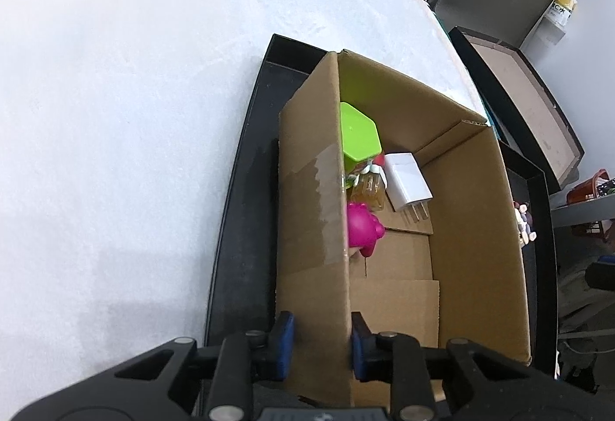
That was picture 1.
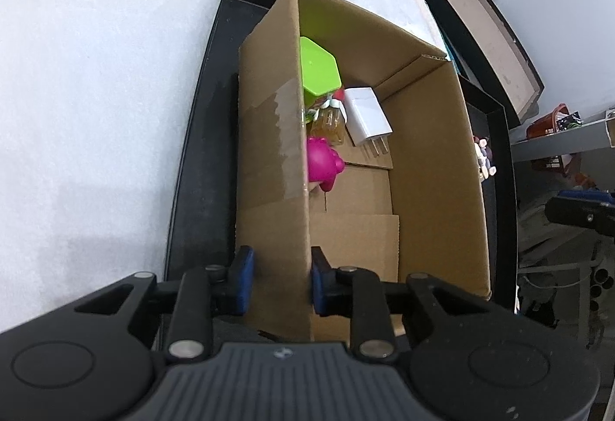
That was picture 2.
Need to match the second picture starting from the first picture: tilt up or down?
Down
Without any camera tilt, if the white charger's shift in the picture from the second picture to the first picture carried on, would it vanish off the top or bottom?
Bottom
